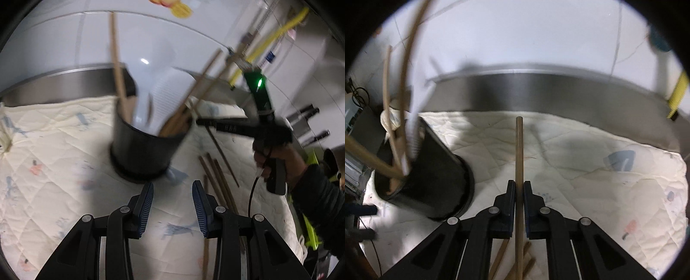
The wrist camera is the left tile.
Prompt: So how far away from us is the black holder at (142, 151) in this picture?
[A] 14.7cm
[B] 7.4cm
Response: A

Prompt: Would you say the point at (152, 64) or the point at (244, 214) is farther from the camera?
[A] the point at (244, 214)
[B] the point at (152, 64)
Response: A

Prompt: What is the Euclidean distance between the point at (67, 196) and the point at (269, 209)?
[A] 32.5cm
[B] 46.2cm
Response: B

